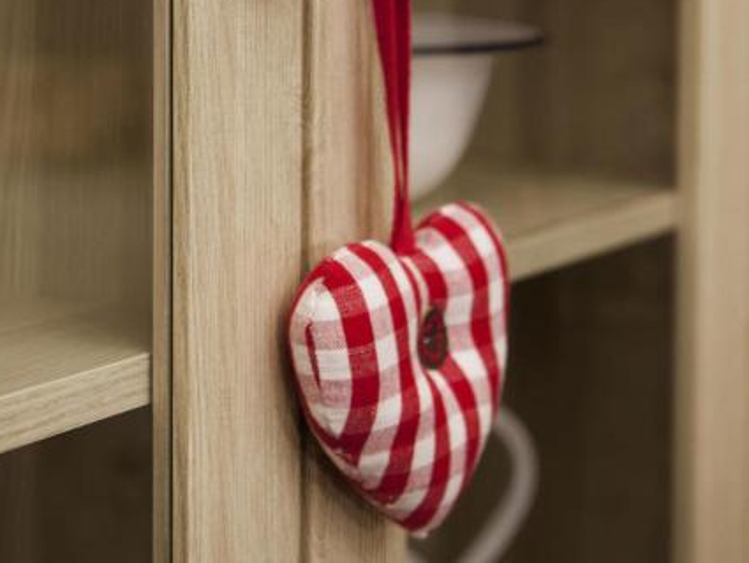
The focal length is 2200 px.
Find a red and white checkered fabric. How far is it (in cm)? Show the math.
Location: (406, 362)
Edges: (388, 514), (423, 221)
Apparent size = sqrt((423 - 388)**2 + (514 - 221)**2) = 295 px
Actual size ~ 10.3 cm
Depth = focal length * actual size / apparent size = 2200 * 10.3 / 295 = 76.8 cm
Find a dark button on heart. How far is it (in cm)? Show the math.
Location: (432, 339)
Edges: (432, 367), (434, 307)
Apparent size = sqrt((434 - 432)**2 + (367 - 307)**2) = 60 px
Actual size ~ 2.2 cm
Depth = focal length * actual size / apparent size = 2200 * 2.2 / 60 = 80.7 cm
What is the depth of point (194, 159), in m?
0.71
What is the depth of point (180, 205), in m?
0.71
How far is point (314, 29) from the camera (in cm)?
74.9
